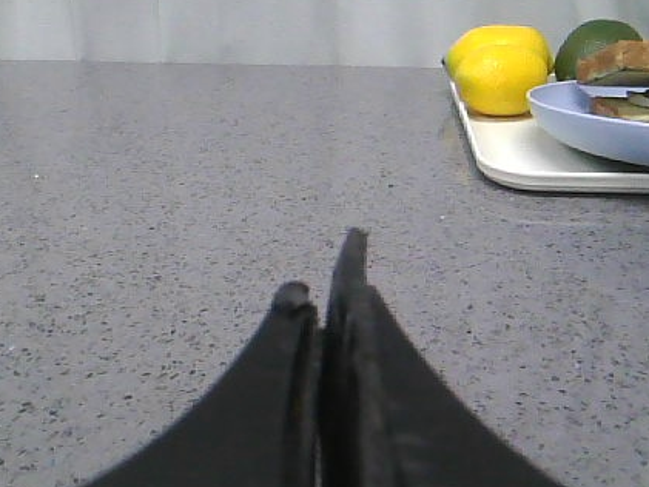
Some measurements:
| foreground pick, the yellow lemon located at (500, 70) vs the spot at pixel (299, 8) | The yellow lemon located at (500, 70). |
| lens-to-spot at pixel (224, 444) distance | 3.0 inches. |
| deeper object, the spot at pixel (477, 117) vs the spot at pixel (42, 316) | The spot at pixel (477, 117). |
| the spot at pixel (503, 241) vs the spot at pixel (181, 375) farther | The spot at pixel (503, 241). |
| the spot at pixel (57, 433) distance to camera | 10.1 inches. |
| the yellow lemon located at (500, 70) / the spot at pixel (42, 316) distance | 14.8 inches. |
